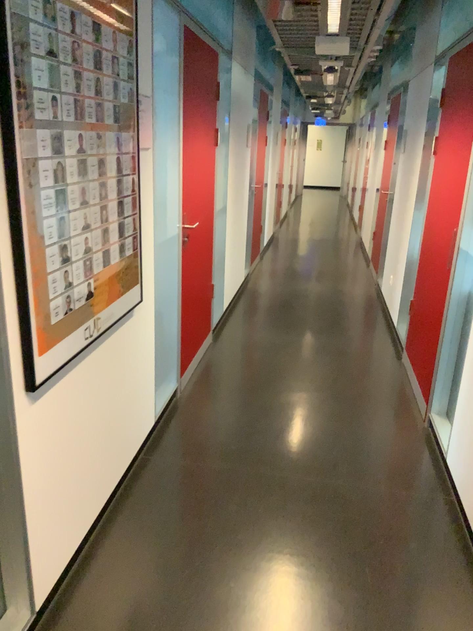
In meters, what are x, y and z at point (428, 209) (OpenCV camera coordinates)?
(1.28, -0.66, 3.51)

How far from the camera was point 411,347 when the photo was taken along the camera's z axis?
3.34 metres

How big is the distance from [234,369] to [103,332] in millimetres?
1849

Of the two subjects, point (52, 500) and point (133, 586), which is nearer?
point (52, 500)

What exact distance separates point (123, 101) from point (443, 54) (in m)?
2.46

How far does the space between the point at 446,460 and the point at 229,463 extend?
42.6 inches

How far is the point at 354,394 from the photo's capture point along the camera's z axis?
11.3ft

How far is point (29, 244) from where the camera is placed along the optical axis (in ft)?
4.59

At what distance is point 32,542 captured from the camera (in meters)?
1.61

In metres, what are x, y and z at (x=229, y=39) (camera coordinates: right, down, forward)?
(-0.04, -1.82, 3.57)

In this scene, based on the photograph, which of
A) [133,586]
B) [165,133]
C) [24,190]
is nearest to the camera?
[24,190]

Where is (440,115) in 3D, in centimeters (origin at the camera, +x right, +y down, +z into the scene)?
(133, -124, 340)

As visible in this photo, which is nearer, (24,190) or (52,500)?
(24,190)

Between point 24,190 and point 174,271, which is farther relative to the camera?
point 174,271

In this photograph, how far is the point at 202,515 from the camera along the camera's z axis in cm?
227

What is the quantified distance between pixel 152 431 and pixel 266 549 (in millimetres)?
1035

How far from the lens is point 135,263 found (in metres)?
2.28

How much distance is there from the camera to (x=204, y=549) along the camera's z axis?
2076mm

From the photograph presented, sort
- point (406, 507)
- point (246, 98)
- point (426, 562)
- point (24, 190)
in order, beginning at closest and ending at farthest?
point (24, 190) → point (426, 562) → point (406, 507) → point (246, 98)

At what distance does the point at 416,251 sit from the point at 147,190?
2537mm

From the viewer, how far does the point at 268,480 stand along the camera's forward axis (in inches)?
99.5

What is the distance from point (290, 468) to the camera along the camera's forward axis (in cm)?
263

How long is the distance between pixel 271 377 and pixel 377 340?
1.22m
